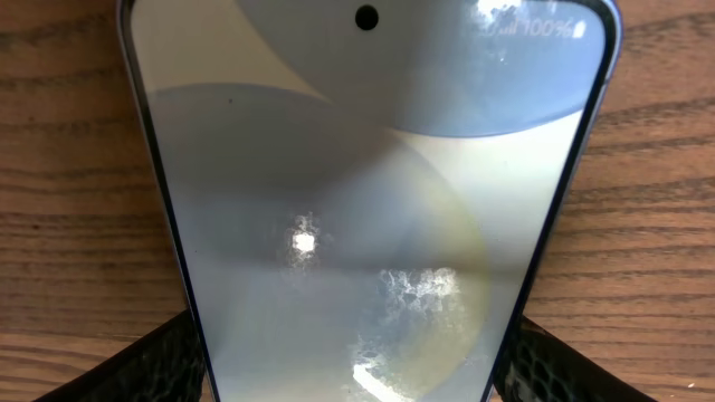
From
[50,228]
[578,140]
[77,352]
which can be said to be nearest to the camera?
[578,140]

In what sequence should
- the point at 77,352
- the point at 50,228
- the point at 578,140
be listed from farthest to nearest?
the point at 77,352, the point at 50,228, the point at 578,140

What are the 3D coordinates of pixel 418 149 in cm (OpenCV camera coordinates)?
(1.0, -0.9, 6.2)

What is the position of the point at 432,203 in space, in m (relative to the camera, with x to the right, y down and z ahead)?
(0.014, 0.000, 0.067)

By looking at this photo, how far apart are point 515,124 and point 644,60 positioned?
2.7cm

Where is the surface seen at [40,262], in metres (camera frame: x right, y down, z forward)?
(-0.078, 0.015, 0.088)

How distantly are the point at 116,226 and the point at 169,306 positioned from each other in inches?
1.02

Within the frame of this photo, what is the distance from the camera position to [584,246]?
3.24 inches

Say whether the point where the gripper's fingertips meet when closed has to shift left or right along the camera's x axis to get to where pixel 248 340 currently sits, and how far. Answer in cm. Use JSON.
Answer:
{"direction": "left", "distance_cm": 2.5}

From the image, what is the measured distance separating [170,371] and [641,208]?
0.106 m

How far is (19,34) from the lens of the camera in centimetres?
6.2

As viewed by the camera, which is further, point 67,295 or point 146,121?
point 67,295

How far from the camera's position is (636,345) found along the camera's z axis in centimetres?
9.9

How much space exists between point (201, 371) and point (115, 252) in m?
0.035

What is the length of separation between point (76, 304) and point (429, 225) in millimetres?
94

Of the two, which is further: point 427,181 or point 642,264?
point 642,264

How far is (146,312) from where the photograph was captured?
95 millimetres

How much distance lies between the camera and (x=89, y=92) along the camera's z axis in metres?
0.067

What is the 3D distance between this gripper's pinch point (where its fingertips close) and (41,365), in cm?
9.6

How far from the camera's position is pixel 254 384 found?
93 millimetres

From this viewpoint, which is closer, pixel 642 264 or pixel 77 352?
pixel 642 264

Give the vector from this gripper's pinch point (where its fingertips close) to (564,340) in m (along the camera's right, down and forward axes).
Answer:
(0.057, 0.004, 0.003)

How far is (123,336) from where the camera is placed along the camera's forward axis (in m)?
0.101

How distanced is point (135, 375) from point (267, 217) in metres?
0.036

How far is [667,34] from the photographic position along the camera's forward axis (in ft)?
0.199

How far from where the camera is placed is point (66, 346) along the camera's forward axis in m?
0.104
